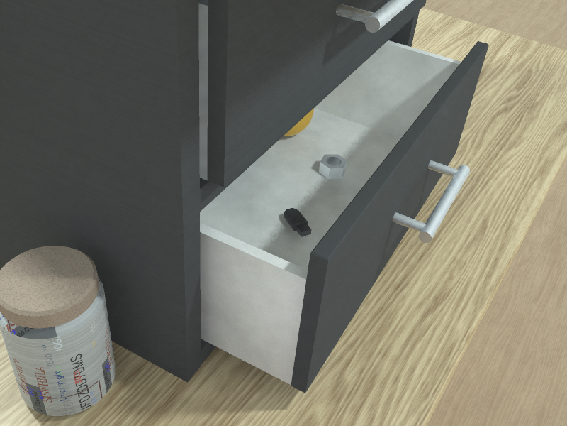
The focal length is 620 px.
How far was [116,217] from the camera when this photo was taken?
40.3cm

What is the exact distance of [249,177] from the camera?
0.647 metres

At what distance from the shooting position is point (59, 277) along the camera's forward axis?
1.304ft

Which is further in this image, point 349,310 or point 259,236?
point 259,236

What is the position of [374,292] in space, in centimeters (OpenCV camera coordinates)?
(8.2, 7.2, 56.1)

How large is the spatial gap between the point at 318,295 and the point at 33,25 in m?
0.227

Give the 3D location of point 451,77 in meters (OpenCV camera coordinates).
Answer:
(0.153, -0.124, 0.567)

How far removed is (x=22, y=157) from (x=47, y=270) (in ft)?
0.262

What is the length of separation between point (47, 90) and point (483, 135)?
1.894 feet

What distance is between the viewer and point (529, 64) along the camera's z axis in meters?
0.968

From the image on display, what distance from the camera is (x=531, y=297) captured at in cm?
164.0

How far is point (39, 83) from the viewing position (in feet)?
1.210

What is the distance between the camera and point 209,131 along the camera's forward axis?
0.359 meters

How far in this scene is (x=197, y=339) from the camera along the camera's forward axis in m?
0.459

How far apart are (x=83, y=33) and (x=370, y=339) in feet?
1.077

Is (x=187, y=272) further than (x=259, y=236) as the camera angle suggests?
No

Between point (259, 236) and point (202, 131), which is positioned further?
point (259, 236)
